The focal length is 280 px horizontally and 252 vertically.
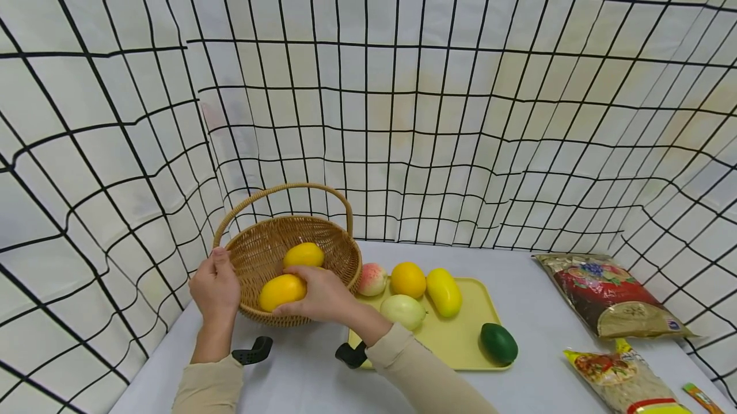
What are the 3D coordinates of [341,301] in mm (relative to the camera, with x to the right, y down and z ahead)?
(-57, 149, 396)

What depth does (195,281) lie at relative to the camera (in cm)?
43.3

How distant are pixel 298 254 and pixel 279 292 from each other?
15.6 centimetres

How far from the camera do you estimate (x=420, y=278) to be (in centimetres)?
60.3

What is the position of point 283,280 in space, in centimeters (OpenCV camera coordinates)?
(-16.1, 13.7, 46.5)

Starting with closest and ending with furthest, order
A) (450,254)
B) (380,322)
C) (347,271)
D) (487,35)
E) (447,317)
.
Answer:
(380,322) < (487,35) < (447,317) < (347,271) < (450,254)

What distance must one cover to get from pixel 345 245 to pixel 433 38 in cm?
48.0

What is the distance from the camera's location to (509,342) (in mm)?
496

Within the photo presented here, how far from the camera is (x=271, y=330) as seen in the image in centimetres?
52.8

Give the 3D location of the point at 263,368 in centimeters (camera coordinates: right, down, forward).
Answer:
(-19.9, 30.5, 47.5)

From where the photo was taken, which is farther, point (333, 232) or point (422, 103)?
point (333, 232)

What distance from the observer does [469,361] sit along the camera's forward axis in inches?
19.98

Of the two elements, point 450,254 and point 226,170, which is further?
point 450,254

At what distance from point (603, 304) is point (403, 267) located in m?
0.437

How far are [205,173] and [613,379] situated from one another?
81.6cm

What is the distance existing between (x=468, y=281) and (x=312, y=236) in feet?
1.246

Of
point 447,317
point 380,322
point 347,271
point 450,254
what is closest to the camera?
point 380,322

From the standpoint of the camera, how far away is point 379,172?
66.7 centimetres

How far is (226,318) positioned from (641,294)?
82.3 centimetres

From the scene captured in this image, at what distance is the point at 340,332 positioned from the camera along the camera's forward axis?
1.764 feet

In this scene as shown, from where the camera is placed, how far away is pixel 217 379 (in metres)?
0.359

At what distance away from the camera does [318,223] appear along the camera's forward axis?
0.650 metres

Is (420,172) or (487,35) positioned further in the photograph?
(420,172)
